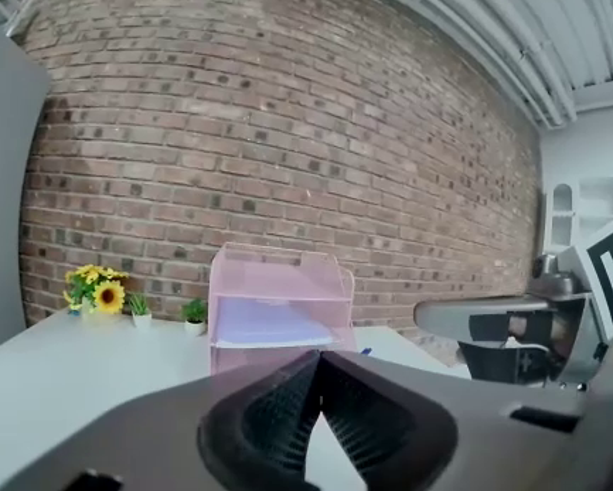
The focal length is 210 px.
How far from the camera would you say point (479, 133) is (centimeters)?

It's 100.0 cm away.

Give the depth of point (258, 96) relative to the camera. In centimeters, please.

63.0 cm, roughly.

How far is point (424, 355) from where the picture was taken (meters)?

It's 0.600 m away.

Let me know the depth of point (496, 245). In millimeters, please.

1129 mm or so.

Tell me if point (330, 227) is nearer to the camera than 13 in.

no

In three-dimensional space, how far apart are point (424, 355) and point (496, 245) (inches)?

About 42.6 in apart.

